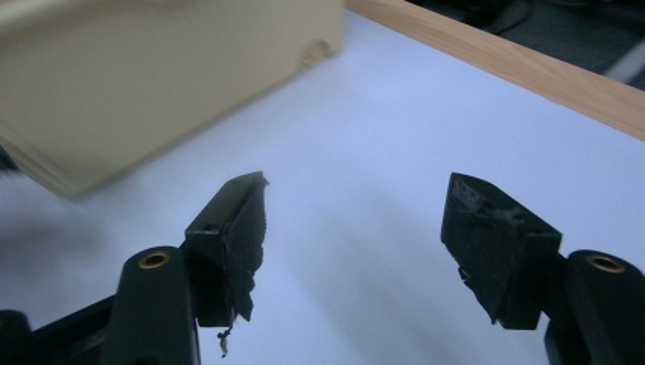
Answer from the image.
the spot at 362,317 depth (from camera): 224 mm
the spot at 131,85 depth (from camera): 271 mm
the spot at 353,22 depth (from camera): 433 mm
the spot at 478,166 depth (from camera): 285 mm
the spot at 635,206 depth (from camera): 250 mm
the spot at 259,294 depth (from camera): 240 mm
